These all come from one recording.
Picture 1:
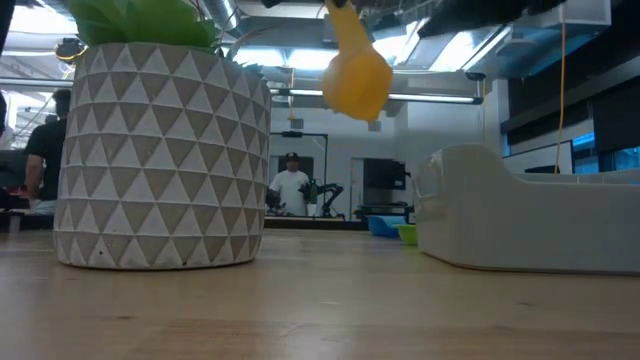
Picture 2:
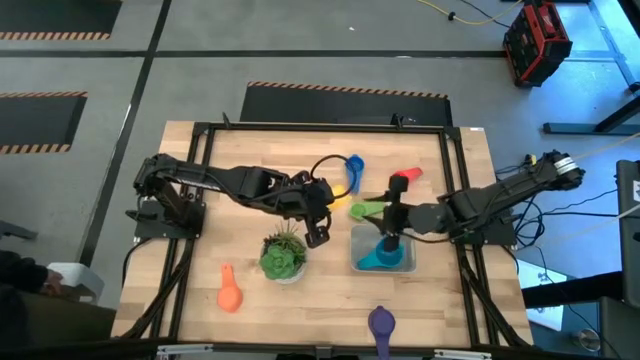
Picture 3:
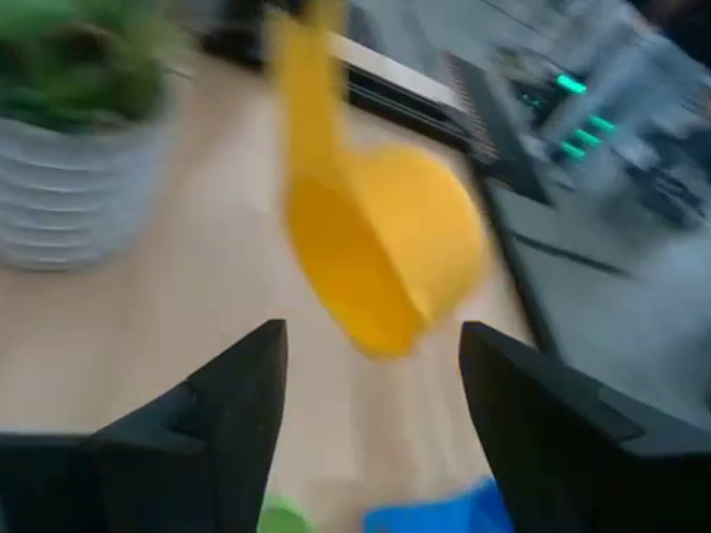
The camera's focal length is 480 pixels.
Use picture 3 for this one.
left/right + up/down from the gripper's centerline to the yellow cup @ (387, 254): 0.8 centimeters right, 0.4 centimeters up.
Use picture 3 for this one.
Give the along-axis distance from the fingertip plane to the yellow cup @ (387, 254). 5.6 centimeters.
